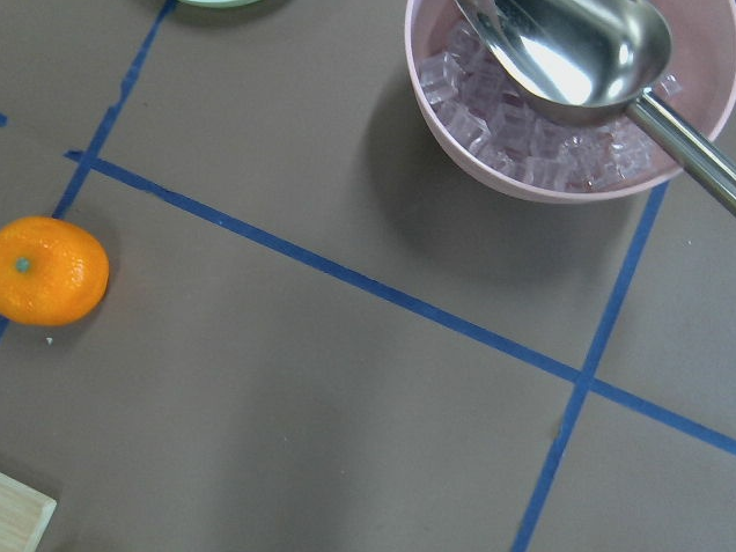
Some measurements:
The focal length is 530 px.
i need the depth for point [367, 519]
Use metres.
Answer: ~0.374 metres
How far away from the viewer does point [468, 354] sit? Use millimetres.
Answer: ~386 millimetres
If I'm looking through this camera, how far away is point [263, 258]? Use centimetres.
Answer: ~39.5 centimetres
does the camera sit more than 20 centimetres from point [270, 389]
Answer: yes
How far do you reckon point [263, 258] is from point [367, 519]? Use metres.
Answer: ~0.199 metres
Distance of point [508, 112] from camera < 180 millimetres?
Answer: no
